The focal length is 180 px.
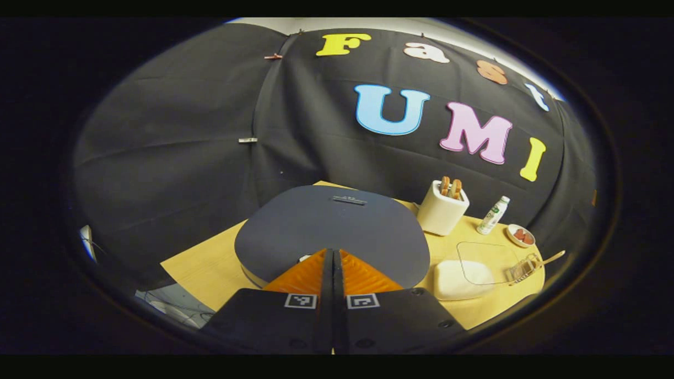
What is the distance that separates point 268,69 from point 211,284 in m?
1.118

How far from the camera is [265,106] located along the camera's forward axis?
83.0 centimetres

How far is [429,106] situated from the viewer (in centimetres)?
62.5

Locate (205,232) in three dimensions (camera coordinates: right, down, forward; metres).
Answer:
(-0.801, 0.298, 0.818)

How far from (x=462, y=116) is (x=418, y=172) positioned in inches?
15.37

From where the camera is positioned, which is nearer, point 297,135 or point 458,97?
point 458,97

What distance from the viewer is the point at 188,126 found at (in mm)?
548

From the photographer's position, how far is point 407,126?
70.5 centimetres

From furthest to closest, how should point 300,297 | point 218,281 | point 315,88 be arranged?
point 315,88, point 218,281, point 300,297

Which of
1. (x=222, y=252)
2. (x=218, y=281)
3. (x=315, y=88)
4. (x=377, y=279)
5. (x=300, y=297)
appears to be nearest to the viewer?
(x=300, y=297)

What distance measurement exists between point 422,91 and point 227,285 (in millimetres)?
1025

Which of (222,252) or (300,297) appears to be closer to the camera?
(300,297)

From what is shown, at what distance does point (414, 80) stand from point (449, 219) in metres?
0.678

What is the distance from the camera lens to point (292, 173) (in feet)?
3.274

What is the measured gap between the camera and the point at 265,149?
0.965 m

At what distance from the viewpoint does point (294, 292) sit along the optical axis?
0.257 feet

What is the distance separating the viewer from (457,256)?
0.421 metres

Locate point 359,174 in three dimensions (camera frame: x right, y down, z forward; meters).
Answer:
(0.116, -0.088, 0.887)

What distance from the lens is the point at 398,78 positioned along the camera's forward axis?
0.606 metres

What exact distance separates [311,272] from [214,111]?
94.8cm

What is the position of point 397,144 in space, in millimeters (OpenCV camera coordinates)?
(281, -237, 760)

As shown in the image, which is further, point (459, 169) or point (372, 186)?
point (372, 186)

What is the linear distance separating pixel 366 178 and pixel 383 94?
0.482 meters
